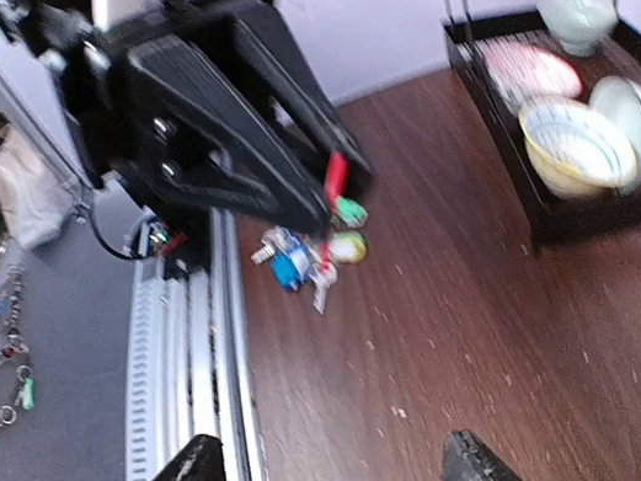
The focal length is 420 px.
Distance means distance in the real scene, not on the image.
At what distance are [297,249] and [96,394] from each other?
0.961ft

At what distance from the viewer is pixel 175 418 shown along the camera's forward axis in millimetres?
373

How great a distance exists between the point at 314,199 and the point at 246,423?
0.987 ft

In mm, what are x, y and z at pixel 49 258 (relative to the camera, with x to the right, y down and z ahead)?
(-472, 34, 625)

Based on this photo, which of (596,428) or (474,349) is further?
(474,349)

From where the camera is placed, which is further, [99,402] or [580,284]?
[99,402]

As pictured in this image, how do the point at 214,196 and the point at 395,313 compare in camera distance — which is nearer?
the point at 214,196

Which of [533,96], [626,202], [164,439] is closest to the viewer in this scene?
[626,202]

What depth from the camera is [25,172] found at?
0.597 metres

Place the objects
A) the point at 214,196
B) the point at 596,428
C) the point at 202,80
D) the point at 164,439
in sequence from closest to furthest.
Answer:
the point at 202,80
the point at 214,196
the point at 596,428
the point at 164,439

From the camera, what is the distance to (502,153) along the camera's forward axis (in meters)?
0.418

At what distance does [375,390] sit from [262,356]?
118 millimetres

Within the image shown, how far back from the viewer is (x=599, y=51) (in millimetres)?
493

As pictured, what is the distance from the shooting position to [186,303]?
18.25 inches

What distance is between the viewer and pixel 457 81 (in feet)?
1.873

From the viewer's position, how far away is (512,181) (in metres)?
0.398

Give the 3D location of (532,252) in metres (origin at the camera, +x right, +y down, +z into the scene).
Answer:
(0.202, 0.013, 0.365)

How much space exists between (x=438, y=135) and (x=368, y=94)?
163 millimetres

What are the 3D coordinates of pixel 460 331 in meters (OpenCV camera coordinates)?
(0.122, 0.080, 0.344)

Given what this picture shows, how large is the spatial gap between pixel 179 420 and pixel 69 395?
0.179m

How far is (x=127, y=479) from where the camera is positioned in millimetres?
341

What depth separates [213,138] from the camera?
0.403ft

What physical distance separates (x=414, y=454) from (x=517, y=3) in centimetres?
72.5
